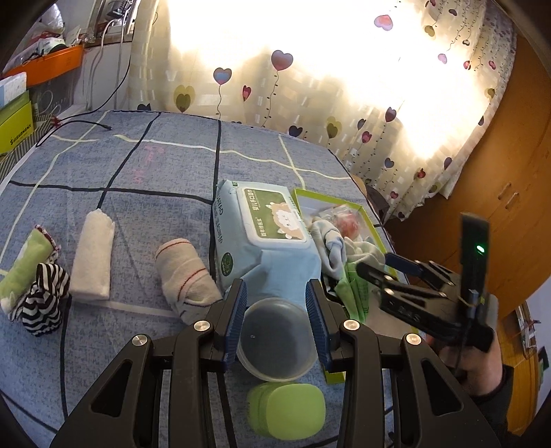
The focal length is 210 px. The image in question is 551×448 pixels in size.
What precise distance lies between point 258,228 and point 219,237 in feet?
0.199

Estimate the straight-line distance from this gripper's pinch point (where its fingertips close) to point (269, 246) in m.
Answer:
0.056

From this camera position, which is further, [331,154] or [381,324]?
[331,154]

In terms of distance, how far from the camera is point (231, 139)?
0.429 meters

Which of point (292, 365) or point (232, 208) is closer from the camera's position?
point (292, 365)

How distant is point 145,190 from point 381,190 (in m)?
0.954

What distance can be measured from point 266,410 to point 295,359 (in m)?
0.047

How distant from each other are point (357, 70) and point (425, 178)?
555 millimetres

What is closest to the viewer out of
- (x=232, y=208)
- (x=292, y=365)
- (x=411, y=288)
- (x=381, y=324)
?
(x=292, y=365)

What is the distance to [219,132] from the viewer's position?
17.08 inches

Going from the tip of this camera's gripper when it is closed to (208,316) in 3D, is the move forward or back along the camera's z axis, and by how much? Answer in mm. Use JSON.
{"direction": "back", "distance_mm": 45}

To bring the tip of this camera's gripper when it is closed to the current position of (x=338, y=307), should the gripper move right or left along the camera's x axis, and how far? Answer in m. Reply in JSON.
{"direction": "right", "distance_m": 0.030}

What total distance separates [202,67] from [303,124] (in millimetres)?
351

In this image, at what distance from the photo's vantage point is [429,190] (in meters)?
0.772

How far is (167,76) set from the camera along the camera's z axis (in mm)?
379

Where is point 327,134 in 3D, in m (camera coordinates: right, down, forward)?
(0.183, -0.329, 0.655)

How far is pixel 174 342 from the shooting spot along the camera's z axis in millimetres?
70

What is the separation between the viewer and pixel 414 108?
0.594 meters

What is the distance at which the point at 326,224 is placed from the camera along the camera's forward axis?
263 mm

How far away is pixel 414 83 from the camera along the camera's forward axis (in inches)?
20.63

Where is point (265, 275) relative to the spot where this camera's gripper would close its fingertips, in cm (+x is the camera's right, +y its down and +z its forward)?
(-0.7, 0.3, 5.0)

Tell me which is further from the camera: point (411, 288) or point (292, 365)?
point (411, 288)

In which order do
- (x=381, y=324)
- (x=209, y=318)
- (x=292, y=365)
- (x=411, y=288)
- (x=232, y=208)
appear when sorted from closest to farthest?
(x=209, y=318) → (x=292, y=365) → (x=411, y=288) → (x=232, y=208) → (x=381, y=324)

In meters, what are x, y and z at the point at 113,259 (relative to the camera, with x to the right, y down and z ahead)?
(-0.174, 0.030, 0.181)

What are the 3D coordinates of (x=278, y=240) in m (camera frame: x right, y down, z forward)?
(0.004, 0.008, 0.190)

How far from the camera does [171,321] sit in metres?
0.170

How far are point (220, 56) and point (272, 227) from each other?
0.476 meters
